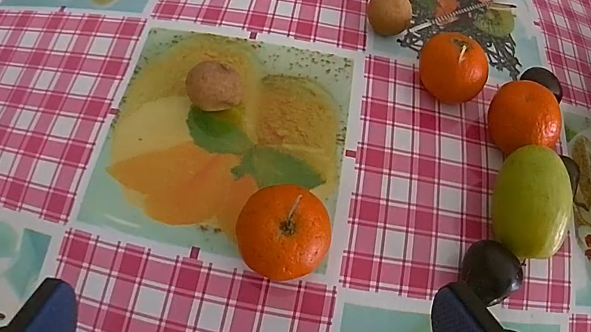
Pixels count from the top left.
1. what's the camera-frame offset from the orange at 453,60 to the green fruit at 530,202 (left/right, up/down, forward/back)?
right by 19 mm, down by 65 mm, back by 35 mm
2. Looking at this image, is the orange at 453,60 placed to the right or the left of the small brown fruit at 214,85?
right
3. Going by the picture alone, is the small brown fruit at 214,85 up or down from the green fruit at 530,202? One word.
up
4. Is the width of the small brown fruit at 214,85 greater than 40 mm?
no
